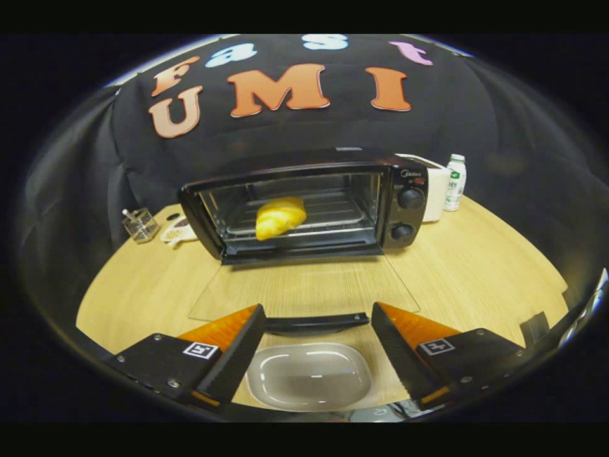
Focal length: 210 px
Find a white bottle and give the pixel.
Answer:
(455, 181)
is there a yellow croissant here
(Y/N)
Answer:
Y
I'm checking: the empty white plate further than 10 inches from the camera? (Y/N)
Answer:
N
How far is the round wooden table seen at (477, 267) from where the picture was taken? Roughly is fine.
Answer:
~11 inches
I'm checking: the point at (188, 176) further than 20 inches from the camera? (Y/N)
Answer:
Y
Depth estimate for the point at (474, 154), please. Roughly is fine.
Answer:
~28 inches
